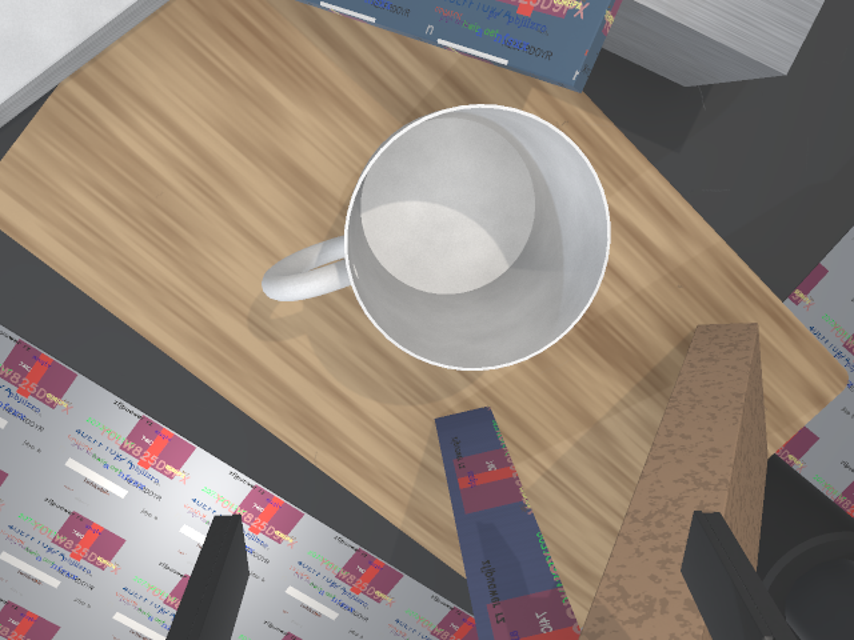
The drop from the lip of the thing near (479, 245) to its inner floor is 100 mm.
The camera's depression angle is 73 degrees.
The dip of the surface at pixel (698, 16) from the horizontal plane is 0 degrees.
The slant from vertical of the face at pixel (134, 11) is 1 degree.
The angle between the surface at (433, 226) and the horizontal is 0 degrees.
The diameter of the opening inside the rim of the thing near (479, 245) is 90 mm.
